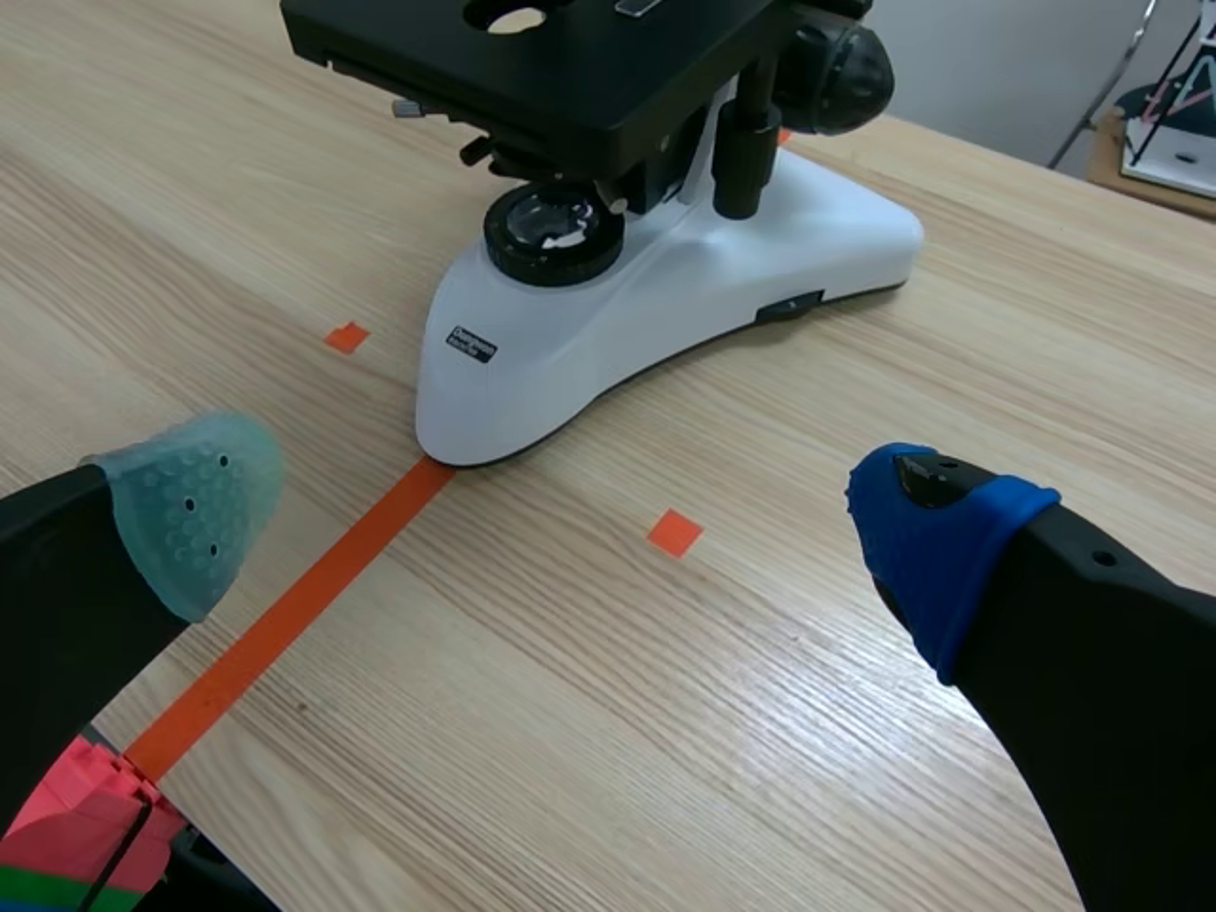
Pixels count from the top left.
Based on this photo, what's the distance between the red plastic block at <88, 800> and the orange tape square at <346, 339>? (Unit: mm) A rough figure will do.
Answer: Somewhere around 247 mm.
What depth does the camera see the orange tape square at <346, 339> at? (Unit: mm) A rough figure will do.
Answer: About 412 mm.
